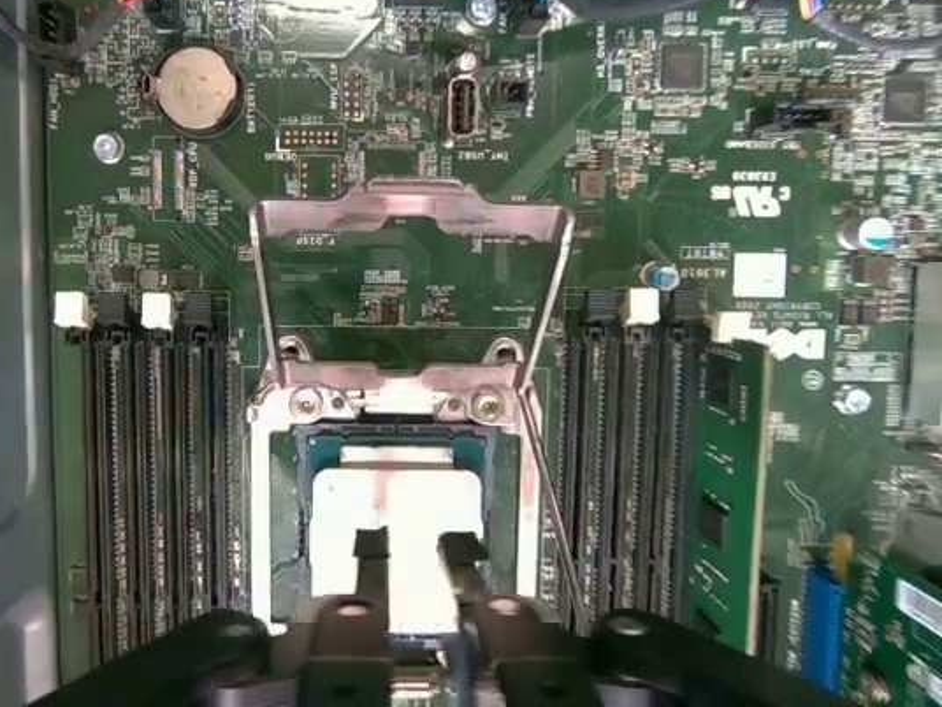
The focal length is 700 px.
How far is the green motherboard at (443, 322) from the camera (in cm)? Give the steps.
Actual size ≈ 21.9 cm
Endpoints: (60, 327), (912, 317)
Apparent size = sqrt((912 - 60)^2 + (327 - 317)^2) = 852 px
Distance = focal length * actual size / apparent size = 700 * 21.9 / 852 = 18.0 cm
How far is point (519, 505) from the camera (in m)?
0.184
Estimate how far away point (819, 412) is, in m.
0.184
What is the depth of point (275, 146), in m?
0.179
